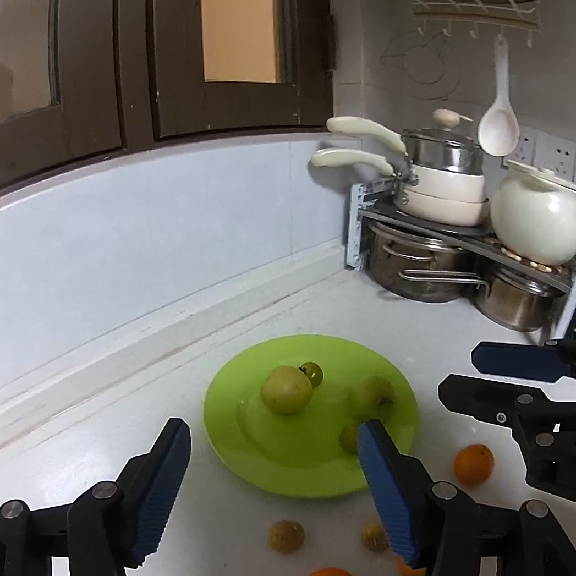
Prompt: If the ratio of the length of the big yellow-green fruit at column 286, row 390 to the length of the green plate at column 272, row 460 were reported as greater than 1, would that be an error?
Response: Yes

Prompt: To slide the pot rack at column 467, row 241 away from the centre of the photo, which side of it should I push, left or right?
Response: Left

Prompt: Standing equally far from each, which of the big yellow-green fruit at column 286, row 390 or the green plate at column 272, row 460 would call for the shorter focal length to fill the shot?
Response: The green plate

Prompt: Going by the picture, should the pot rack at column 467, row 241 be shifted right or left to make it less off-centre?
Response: Left

